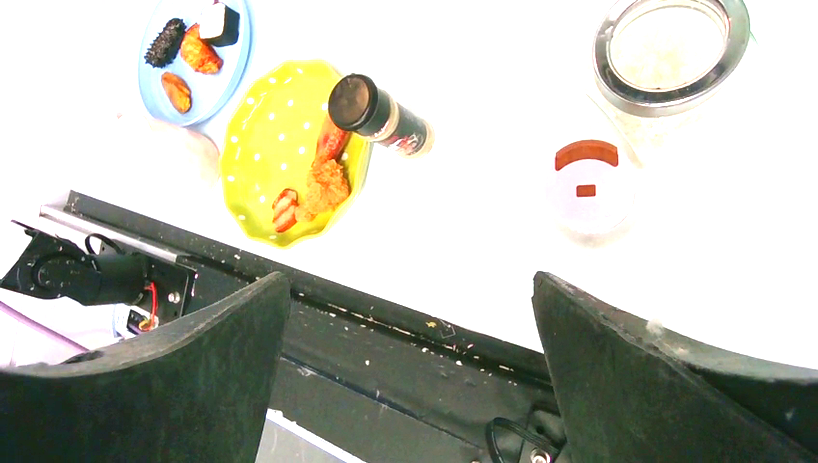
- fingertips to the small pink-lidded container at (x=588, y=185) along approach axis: 75 mm
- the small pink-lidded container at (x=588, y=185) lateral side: right
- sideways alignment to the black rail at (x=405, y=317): 6 mm to the left
